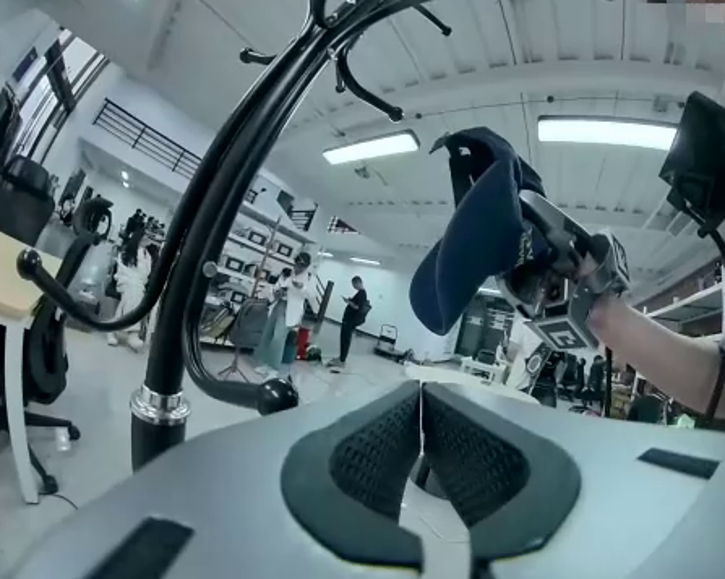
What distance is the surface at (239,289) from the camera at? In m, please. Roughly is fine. 3.10 metres.
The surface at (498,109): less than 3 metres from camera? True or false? True.
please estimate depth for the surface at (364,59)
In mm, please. 1438 millimetres.
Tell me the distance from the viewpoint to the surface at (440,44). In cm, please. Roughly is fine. 111 centimetres.
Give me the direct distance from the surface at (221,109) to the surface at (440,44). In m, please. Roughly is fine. 2.70 metres.
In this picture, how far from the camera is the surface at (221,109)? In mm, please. 2458 millimetres.
